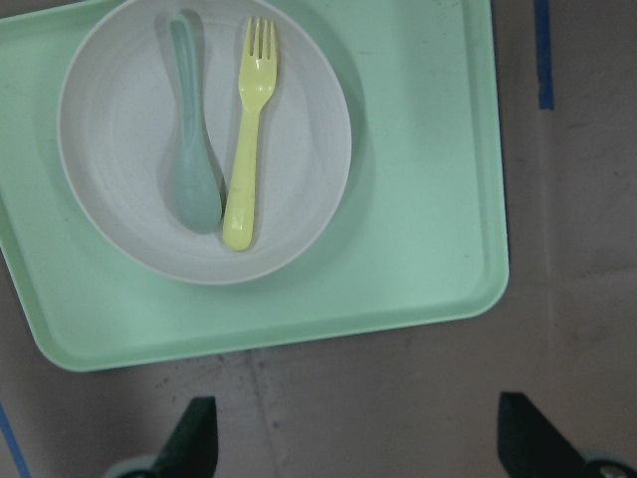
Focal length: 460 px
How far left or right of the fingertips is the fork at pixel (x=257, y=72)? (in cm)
6 cm left.

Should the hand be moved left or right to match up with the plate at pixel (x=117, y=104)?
Left.

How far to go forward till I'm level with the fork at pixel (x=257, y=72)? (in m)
Approx. 0.16 m.

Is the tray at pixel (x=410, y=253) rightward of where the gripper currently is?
Yes.

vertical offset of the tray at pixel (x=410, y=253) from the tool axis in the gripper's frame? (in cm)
3 cm up.

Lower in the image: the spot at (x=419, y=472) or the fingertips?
The spot at (x=419, y=472).

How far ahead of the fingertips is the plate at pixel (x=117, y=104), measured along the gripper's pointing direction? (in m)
Approx. 0.17 m.

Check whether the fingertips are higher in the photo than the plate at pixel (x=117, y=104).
No.

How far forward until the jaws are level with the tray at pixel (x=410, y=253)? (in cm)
Approx. 19 cm.

